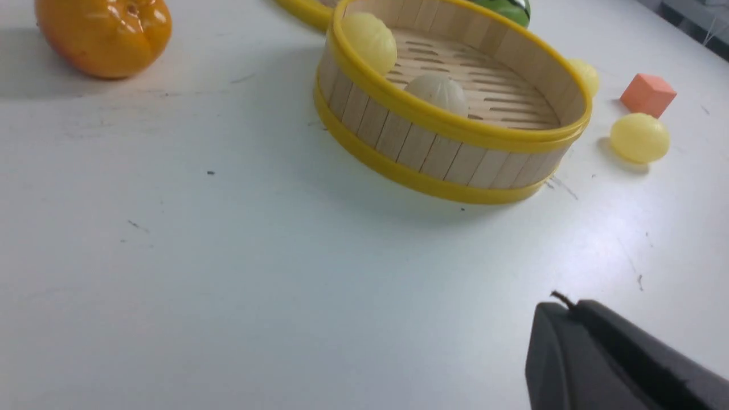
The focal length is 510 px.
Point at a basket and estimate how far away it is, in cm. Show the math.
Pixel: (482, 158)
Edges: (324, 49), (569, 146)
Apparent span = √((569 − 324)² + (146 − 49)²) = 264 px
Real span ≈ 19.6 cm
Depth = focal length × real span / apparent span = 510 × 19.6 / 264 = 37.9 cm
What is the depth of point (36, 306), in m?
0.24
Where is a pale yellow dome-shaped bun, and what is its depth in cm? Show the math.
Pixel: (639, 132)
Edges: (634, 162), (646, 114)
Apparent span = √((646 − 634)² + (162 − 114)²) = 49 px
Real span ≈ 4.7 cm
Depth = focal length × real span / apparent span = 510 × 4.7 / 49 = 48.9 cm
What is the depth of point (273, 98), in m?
0.41
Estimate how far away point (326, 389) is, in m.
0.25
